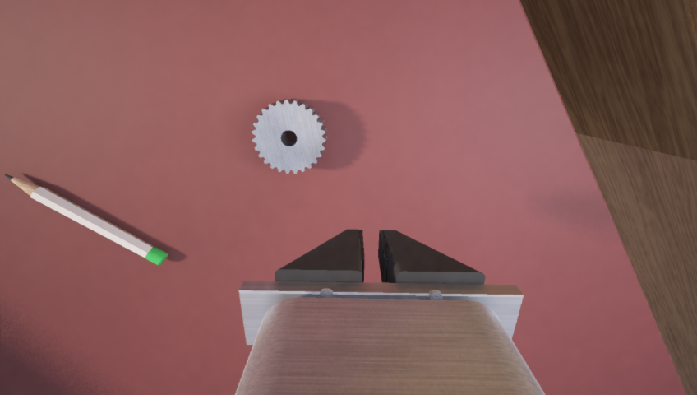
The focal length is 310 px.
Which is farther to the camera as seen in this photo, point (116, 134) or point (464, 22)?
point (116, 134)

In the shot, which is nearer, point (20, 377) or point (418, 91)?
point (418, 91)

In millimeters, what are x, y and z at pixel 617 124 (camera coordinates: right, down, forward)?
(621, -168, 707)

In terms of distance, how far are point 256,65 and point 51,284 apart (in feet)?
0.837

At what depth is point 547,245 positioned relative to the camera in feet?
0.822

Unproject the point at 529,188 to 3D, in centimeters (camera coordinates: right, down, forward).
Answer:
(13.7, -0.7, 23.3)

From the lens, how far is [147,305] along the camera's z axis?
0.268 m

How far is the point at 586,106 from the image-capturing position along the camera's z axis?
0.769 meters

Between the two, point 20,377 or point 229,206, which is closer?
point 229,206

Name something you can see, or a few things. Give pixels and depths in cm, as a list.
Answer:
- gear (279, 142): 20.0 cm
- pencil (91, 220): 22.9 cm

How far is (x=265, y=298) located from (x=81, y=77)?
21.3 cm

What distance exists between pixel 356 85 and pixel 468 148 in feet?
0.300

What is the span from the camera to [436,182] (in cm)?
23.0

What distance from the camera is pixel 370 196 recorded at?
0.233 meters

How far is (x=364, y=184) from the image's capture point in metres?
0.230

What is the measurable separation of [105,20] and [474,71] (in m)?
0.236

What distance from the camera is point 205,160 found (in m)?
0.222

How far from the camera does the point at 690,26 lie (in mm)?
452
